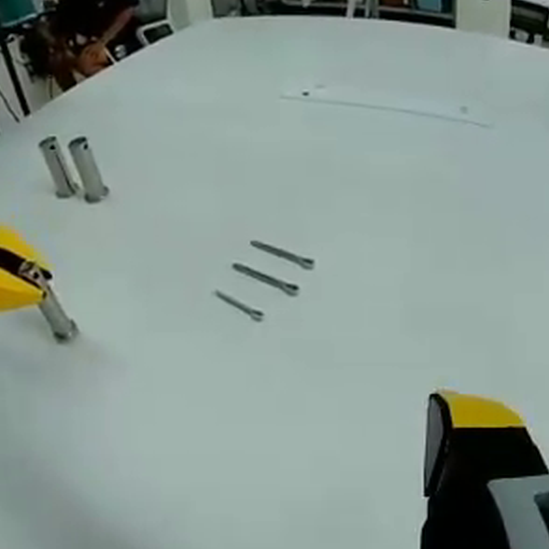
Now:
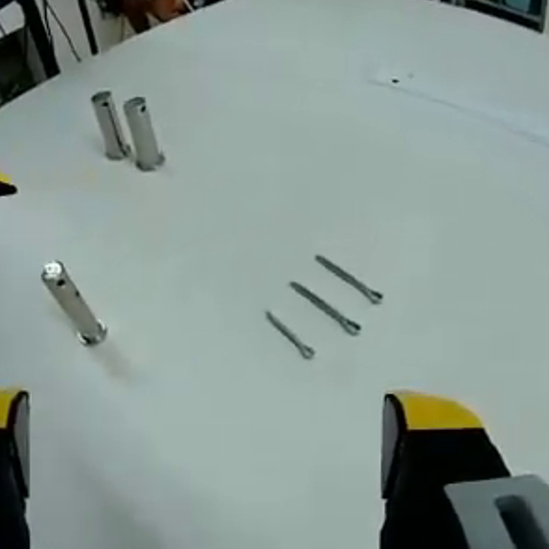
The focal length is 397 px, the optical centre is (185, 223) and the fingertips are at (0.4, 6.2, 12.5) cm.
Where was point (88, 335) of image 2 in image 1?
[61, 331]
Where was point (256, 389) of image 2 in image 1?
[217, 352]
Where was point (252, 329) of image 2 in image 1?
[204, 307]
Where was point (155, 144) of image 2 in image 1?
[100, 178]
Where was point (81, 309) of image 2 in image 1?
[52, 307]
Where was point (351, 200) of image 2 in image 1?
[278, 194]
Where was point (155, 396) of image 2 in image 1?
[126, 377]
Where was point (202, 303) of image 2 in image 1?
[159, 294]
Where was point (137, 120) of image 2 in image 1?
[81, 157]
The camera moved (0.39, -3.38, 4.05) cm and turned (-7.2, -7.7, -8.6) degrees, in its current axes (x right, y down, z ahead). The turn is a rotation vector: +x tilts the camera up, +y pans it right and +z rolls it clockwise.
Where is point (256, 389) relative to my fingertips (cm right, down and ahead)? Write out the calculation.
Match in image 1: (217, 352)
Lens distortion: too large to triangulate
Depth by eye ~ 19.0 cm
Right of the camera ~ 3.7 cm
Down from the camera ~ 8.5 cm
Offset = (right, down, depth) - fingertips = (3.7, 8.5, 19.0) - (0.4, 6.2, 12.5) = (3.3, 2.3, 6.5) cm
Would the fingertips close on that exact spot? no
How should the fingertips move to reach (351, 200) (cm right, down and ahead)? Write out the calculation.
Match in image 1: (278, 194)
Lens distortion: small
Corrected for the turn = (278, 194) rotated by (7.2, 7.7, 8.6) degrees = (346, 160)
Parallax in y = 160 - 200 = -40 px
Pixels from centre = 160 - 223 = -63 px
Depth = (focal length * move down - pixels from centre * move ahead) / parallax = (397 * (-3.38) - (-63) * 4.05) / (-40) = (-1341.86 - (-255.15)) / (-40) = -1086.71 / (-40) = 27.2 cm
Right of the camera ~ 12.1 cm
Down from the camera ~ -1.7 cm
Offset = (right, down, depth) - fingertips = (12.1, -1.7, 27.2) - (0.4, 6.2, 12.5) = (11.7, -7.9, 14.7) cm
Would the fingertips close on that exact spot? no
